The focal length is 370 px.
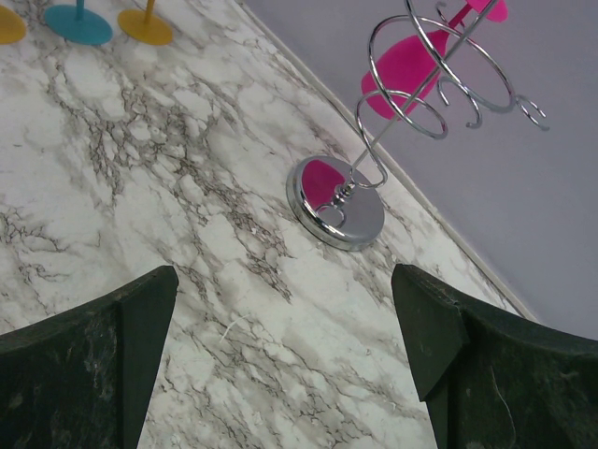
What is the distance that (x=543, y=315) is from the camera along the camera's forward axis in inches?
23.42

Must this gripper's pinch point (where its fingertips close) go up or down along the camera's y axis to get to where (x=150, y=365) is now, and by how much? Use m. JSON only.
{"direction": "down", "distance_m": 0.028}

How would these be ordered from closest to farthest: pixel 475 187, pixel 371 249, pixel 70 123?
pixel 70 123 → pixel 371 249 → pixel 475 187

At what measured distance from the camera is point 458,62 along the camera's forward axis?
53.3cm

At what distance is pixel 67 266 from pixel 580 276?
2.153 feet

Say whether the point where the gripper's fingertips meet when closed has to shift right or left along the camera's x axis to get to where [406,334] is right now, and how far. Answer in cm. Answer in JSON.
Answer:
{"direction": "right", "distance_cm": 4.5}

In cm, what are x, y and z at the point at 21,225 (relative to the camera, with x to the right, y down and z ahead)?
(-23.7, 0.0, 30.7)

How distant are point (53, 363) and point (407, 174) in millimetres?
636

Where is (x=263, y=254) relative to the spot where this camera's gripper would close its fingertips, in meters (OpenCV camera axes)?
(-0.035, 0.013, 0.258)

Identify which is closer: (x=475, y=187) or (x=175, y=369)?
(x=175, y=369)

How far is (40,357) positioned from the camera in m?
0.07

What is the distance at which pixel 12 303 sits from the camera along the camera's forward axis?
276 millimetres

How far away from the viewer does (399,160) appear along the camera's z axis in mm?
652

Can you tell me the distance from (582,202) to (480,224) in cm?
14.1

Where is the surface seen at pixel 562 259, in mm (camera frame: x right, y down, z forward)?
(393, 50, 547)

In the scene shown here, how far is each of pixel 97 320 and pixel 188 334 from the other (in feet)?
0.82

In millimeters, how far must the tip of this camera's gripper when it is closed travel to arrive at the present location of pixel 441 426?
76

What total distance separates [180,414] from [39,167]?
0.849 feet

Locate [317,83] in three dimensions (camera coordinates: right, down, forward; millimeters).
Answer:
(30, -260, 670)

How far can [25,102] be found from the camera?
14.63 inches

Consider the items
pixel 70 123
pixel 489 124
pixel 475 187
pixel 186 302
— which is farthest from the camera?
pixel 475 187

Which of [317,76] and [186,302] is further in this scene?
[317,76]

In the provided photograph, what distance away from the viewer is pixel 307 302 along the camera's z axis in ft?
1.31

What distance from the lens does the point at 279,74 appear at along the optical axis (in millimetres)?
627

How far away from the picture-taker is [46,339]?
7.6 cm

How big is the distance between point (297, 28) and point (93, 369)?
714mm
